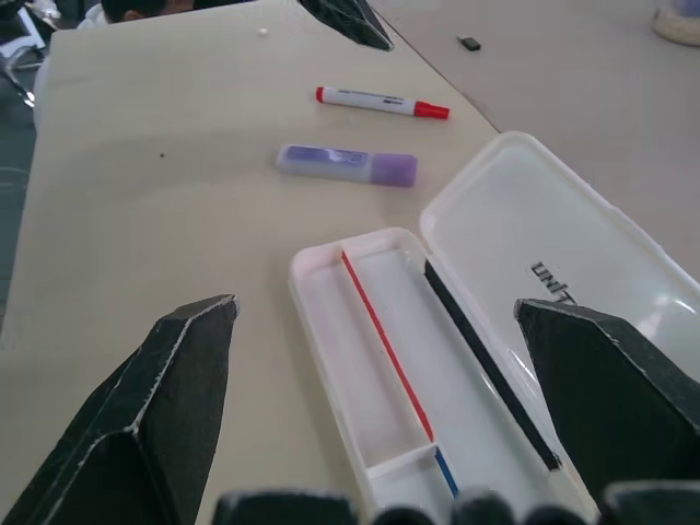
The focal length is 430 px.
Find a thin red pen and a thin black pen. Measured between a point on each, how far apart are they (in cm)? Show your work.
Thin red pen: at (385, 340), depth ≈ 24.1 cm
Thin black pen: at (497, 378), depth ≈ 22.3 cm
Gap across the image ≈ 5.9 cm
Depth gap = 24.1 − 22.3 = 1.8 cm
Straight-line distance = √(gap across the image² + depth gap²) = √(5.9² + 1.8²) = 6.2 cm
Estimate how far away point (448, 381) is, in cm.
22.9
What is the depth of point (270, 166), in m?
0.351
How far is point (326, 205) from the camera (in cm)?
32.1
